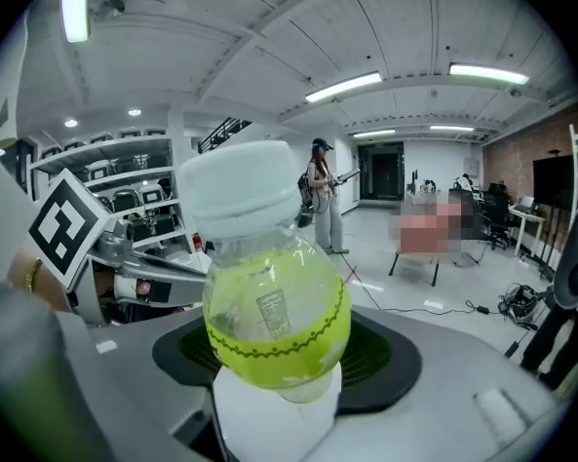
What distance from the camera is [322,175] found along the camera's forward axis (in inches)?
69.61

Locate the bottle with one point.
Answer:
[273, 304]

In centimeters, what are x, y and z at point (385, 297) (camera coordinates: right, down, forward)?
(87.4, 59.7, 113.8)

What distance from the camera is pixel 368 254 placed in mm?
1943

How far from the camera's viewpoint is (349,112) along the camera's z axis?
3.072 metres

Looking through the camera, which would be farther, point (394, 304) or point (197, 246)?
point (197, 246)

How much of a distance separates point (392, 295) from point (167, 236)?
2.580 metres

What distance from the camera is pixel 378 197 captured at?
5.672m

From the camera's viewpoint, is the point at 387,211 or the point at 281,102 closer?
the point at 281,102

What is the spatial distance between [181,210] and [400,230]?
2832 mm

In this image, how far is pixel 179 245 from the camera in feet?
7.019

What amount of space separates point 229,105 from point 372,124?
387.6cm

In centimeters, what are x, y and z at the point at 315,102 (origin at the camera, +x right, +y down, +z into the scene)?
(57.9, -268.9, 251.7)

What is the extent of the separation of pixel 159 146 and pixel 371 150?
22.172 feet

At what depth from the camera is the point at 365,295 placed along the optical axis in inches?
47.70

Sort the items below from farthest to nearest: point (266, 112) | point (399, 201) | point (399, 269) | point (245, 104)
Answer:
point (399, 201) → point (266, 112) → point (245, 104) → point (399, 269)

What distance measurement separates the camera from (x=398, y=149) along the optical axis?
4580 mm

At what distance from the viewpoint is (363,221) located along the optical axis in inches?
142.24
